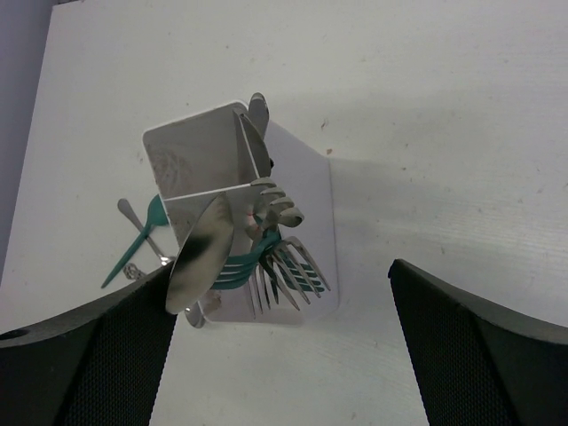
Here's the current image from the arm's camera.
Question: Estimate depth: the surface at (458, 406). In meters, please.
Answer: 0.090 m

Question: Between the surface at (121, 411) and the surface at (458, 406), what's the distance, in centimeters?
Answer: 9.0 cm

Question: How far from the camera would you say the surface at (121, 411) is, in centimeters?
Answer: 9.3 cm

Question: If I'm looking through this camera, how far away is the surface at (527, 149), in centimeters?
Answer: 25.3 cm

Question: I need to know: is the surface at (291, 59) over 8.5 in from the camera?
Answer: yes

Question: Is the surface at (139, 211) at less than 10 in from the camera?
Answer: no

